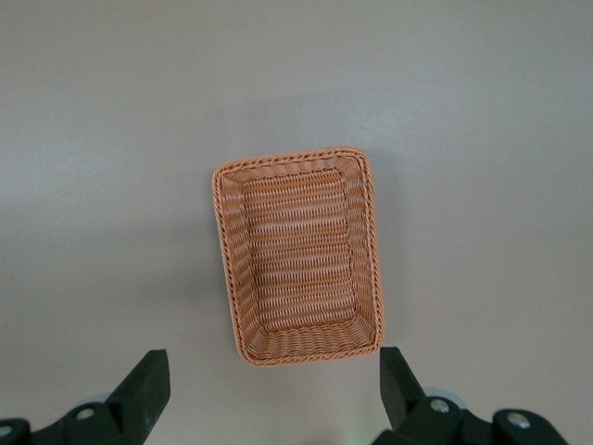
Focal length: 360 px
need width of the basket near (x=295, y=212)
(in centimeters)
24.2
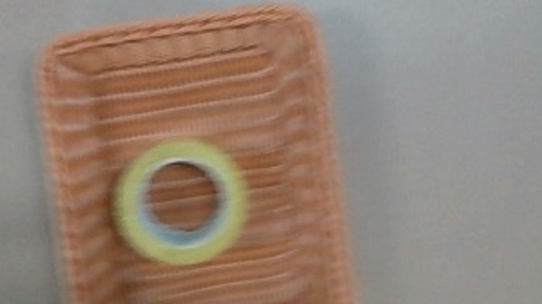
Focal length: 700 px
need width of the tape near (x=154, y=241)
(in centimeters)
11.8
